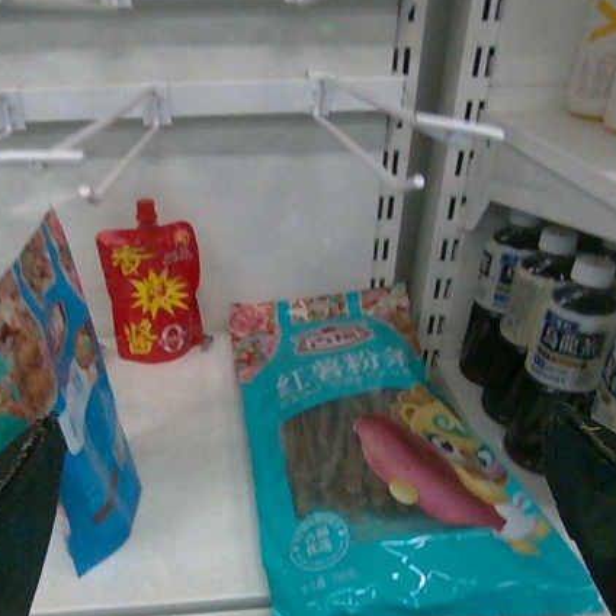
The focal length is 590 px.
State the distance between the gripper fingertips and the blue bag at (67, 385). Use cm. No need to be exact. Answer in a sentence.

The distance separating the blue bag at (67, 385) from the fingertips is 29 centimeters.

